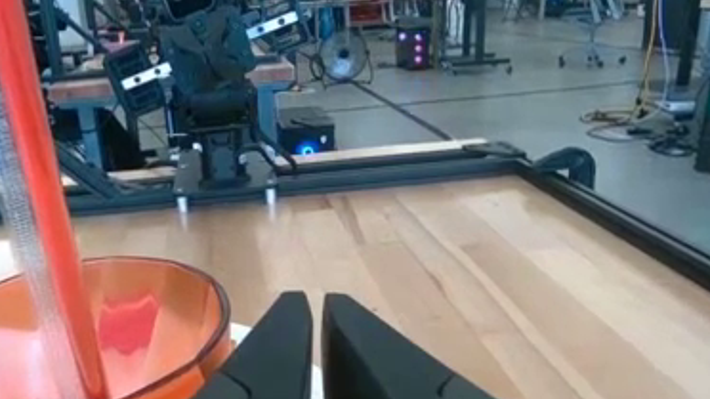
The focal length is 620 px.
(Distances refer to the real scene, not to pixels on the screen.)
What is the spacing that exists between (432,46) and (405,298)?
4476 millimetres

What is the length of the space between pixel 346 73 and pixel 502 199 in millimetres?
4001

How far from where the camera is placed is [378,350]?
3.23 inches

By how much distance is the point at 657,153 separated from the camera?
365.8cm

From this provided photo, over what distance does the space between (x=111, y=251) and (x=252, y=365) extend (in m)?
0.592

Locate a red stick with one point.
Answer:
(20, 134)

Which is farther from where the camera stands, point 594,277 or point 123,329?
point 594,277

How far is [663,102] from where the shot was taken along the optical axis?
13.092 ft

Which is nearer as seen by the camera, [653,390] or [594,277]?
[653,390]

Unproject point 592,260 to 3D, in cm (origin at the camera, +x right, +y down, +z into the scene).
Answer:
(20.4, 5.4, 57.5)

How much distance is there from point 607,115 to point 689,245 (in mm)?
3582

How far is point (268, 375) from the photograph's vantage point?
0.071 metres

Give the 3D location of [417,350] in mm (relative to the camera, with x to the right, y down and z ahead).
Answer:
(8, 20, 83)

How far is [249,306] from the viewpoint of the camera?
1.634ft

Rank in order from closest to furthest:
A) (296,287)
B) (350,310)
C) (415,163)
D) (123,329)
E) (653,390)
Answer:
(350,310) → (123,329) → (653,390) → (296,287) → (415,163)

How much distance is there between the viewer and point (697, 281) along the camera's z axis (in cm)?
53.0

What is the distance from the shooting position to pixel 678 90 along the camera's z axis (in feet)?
13.384

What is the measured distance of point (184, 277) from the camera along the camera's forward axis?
19.0cm
